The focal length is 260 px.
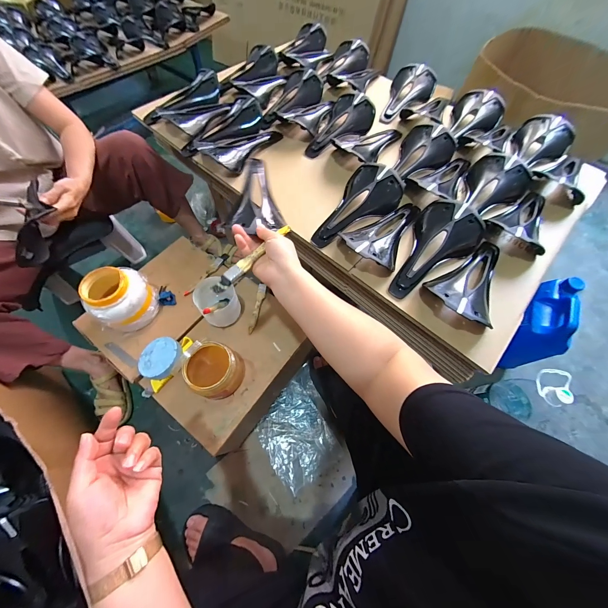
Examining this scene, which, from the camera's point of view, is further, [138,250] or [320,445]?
[138,250]

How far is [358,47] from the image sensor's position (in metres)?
0.812

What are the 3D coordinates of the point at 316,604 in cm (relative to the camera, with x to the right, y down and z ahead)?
(1.2, 29.5, 25.3)

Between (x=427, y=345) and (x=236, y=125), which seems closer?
(x=427, y=345)

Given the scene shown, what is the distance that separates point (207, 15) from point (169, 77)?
0.472 metres

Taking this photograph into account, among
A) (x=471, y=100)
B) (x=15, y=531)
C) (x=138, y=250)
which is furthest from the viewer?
(x=138, y=250)

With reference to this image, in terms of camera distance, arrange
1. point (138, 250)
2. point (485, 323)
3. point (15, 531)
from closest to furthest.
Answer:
point (485, 323) < point (15, 531) < point (138, 250)

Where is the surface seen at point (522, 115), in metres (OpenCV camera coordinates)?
(0.775, -0.670, 0.916)

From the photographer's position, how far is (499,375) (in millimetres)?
868

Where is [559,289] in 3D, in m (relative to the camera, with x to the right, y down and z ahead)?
(0.694, -0.040, 0.702)

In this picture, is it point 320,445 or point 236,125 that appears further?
point 320,445

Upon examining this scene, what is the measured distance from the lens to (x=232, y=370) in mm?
536

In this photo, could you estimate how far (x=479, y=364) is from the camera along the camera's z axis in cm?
43.3

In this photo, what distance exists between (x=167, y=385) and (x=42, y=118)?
707mm

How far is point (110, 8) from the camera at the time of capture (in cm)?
118.3

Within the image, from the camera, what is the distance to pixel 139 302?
0.601 meters

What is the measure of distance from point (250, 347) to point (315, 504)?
1.513 ft

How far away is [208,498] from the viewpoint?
0.694 meters

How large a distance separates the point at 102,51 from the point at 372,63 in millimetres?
1214

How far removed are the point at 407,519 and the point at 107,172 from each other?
946mm

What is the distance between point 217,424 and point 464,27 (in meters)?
2.001

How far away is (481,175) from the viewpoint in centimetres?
61.5

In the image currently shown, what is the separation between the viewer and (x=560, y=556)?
0.129 metres
